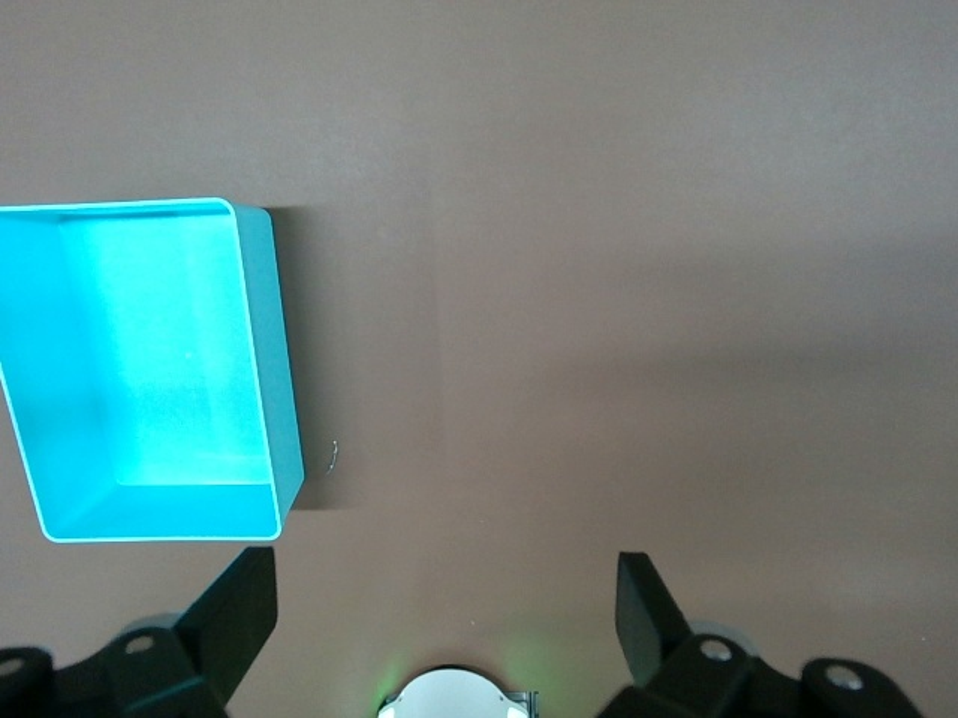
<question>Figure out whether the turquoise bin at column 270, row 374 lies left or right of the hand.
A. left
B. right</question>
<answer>A.</answer>
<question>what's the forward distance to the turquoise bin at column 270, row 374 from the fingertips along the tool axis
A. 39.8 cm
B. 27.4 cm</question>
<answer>A.</answer>
